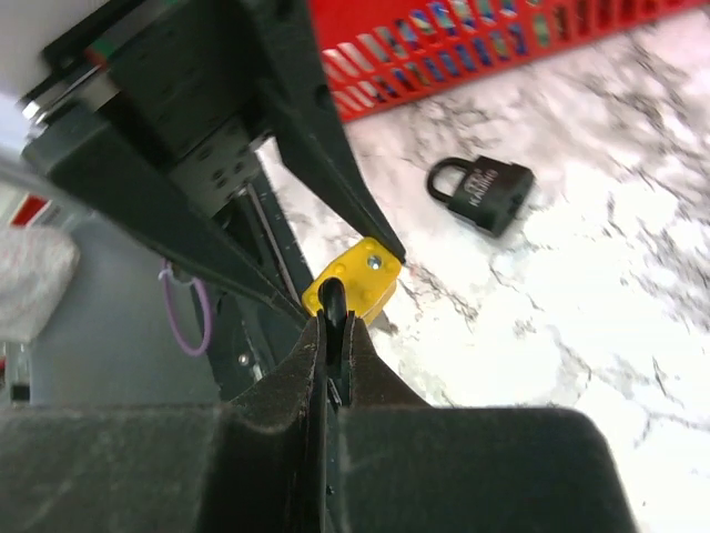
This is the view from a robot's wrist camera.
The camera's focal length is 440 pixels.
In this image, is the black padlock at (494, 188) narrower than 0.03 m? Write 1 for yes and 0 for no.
0
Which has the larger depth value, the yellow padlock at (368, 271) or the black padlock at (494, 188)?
the black padlock
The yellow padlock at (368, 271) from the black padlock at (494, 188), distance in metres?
roughly 0.190 m
